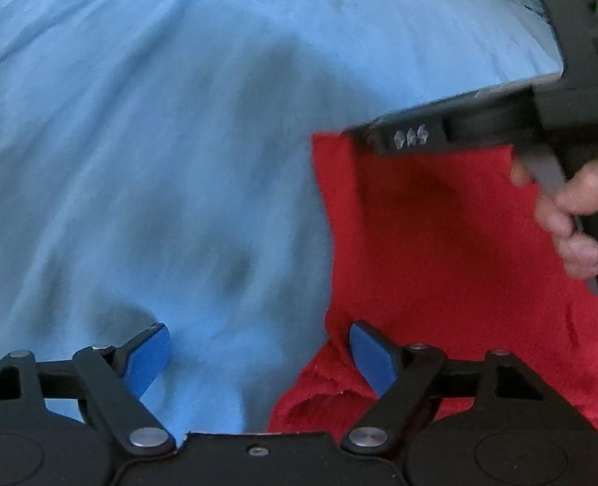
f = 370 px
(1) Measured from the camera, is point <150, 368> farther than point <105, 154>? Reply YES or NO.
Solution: NO
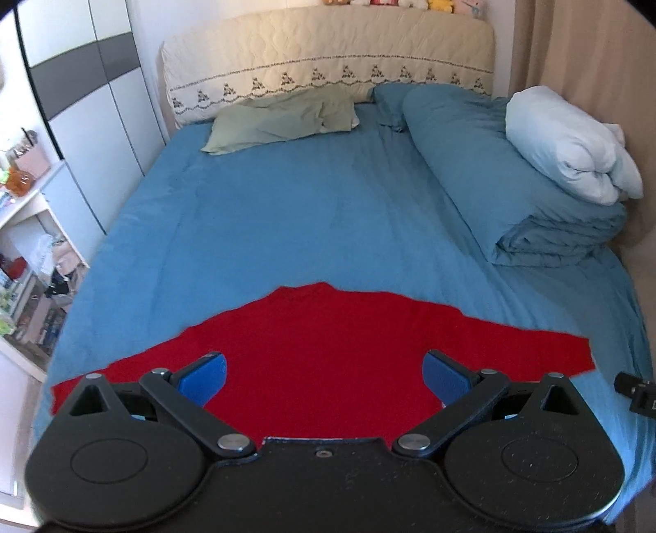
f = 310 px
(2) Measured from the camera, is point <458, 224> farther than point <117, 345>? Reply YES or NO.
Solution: YES
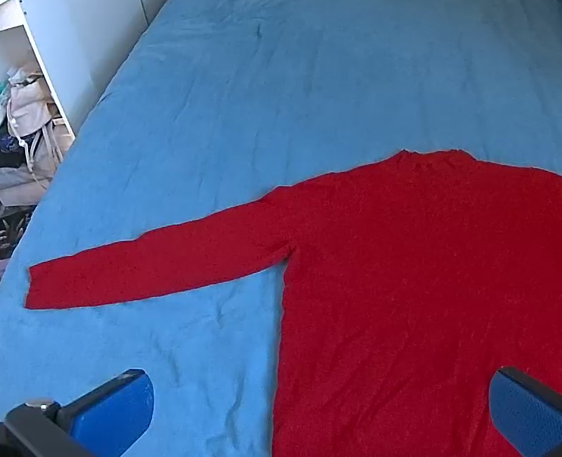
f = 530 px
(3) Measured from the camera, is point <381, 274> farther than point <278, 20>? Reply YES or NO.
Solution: NO
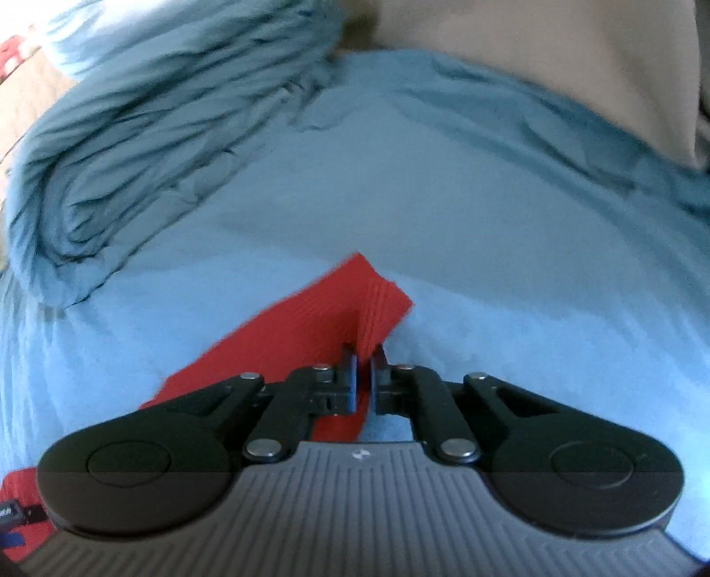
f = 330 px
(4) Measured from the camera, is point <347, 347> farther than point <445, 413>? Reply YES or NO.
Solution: YES
